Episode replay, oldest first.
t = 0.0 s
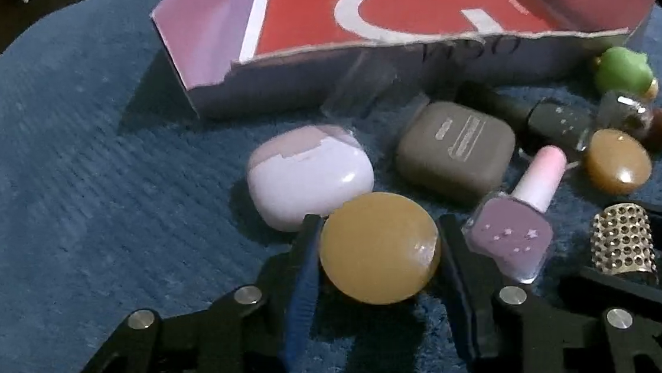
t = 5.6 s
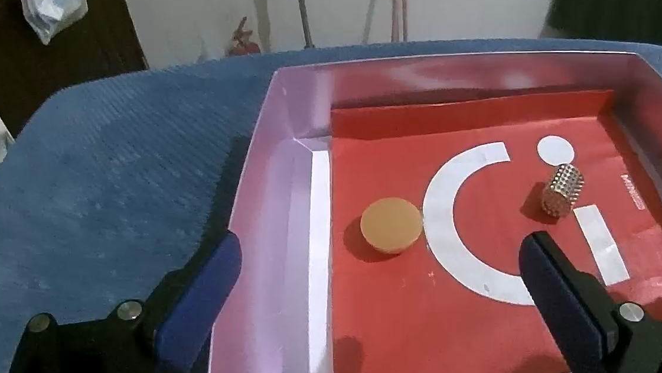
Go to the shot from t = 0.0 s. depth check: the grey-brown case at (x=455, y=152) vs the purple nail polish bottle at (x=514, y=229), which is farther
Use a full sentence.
Between the grey-brown case at (x=455, y=152) and the purple nail polish bottle at (x=514, y=229), the object deeper in the scene is the grey-brown case.
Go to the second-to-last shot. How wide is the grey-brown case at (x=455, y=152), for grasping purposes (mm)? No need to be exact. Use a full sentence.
A grasp on the grey-brown case at (x=455, y=152) requires a jaw opening of about 49 mm.
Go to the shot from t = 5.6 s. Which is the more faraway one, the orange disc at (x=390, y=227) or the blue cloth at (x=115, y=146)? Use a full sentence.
Of the orange disc at (x=390, y=227) and the blue cloth at (x=115, y=146), the more distant from the viewpoint is the blue cloth.
